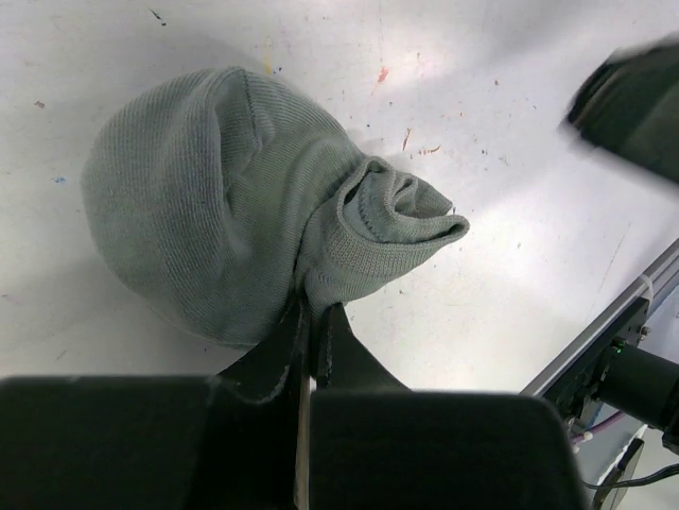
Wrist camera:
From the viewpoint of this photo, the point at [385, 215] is 0.13m away.
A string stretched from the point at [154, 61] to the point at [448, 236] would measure 0.10m.
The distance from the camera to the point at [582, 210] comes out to 0.30m.
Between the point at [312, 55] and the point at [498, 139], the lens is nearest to the point at [312, 55].
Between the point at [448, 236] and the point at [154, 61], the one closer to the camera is the point at [154, 61].
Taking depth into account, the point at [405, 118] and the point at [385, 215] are 0.06m apart.
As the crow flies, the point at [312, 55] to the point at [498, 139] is 0.12m.
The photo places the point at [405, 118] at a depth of 0.16m.
